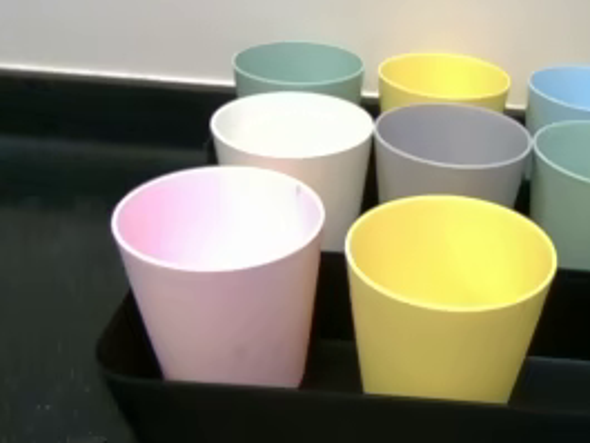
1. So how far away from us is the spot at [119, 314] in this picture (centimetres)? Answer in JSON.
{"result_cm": 29.6}
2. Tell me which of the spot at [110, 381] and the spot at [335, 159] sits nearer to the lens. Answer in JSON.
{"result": "spot at [110, 381]"}
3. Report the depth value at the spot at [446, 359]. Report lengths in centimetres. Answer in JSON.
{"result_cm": 23.8}
